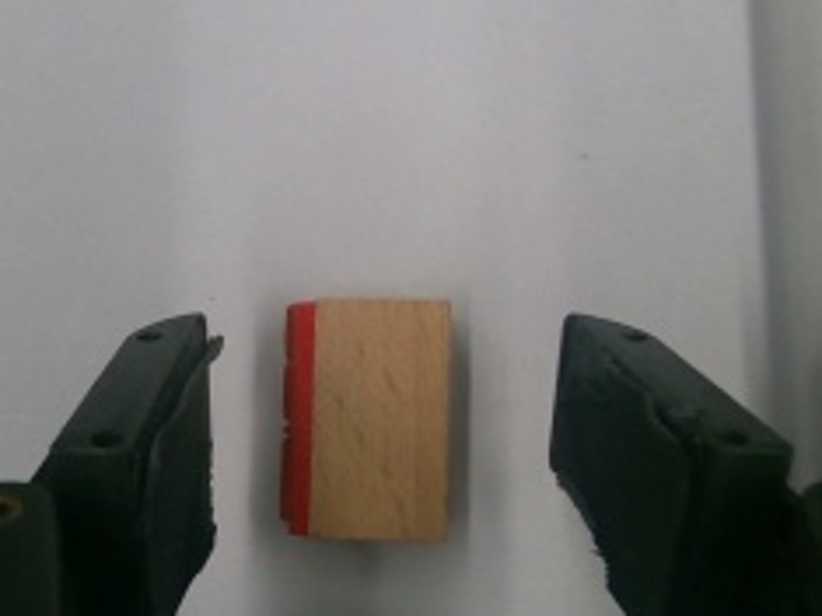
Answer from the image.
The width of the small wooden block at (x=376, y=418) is 2.5 cm.
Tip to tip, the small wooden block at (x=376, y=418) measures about 3.6 cm.
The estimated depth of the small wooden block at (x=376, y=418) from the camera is 11.3 cm.
